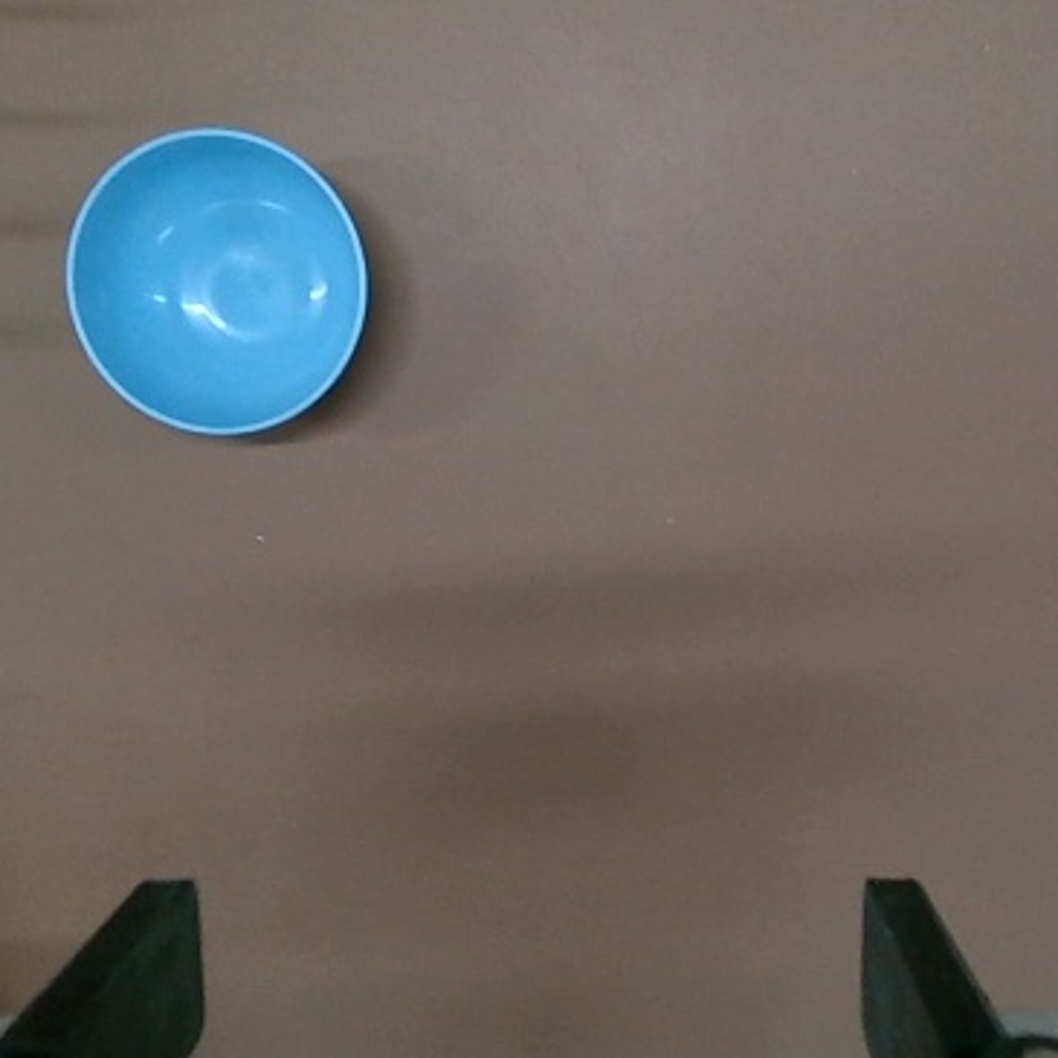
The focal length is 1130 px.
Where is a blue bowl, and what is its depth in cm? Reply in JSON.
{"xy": [213, 250], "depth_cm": 52.8}
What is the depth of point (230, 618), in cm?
56.3
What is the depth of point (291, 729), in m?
0.57
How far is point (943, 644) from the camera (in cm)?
56.2
